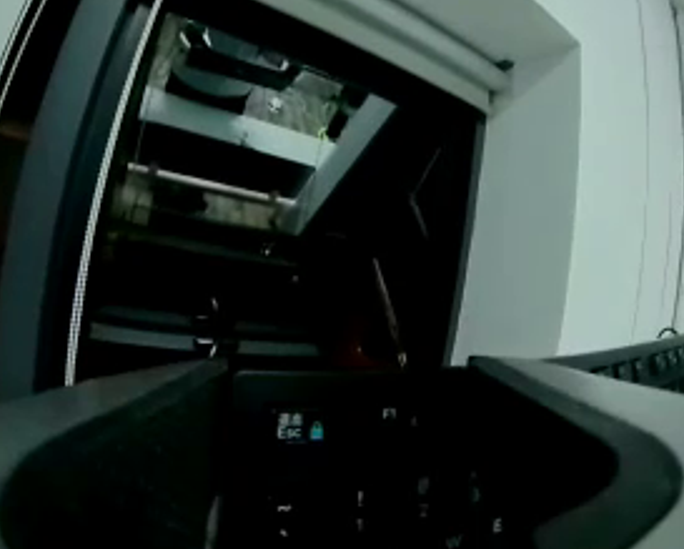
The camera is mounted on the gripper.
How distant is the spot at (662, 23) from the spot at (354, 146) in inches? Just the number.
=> 55.1
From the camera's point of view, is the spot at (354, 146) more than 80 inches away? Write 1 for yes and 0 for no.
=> 0
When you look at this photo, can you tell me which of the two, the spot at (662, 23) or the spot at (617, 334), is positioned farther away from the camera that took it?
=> spot at (662, 23)
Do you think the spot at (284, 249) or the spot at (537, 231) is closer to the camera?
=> spot at (537, 231)
